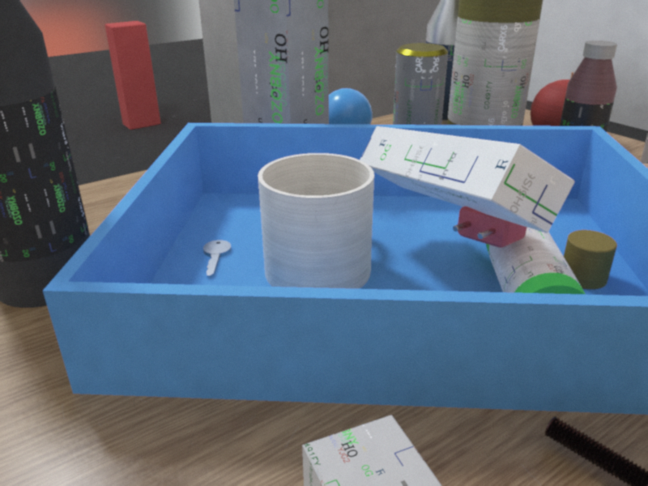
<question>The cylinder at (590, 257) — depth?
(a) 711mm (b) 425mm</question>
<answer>(b) 425mm</answer>
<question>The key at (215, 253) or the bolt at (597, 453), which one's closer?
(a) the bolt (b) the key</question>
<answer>(a) the bolt</answer>
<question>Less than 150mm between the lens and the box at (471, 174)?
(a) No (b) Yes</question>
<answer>(a) No</answer>
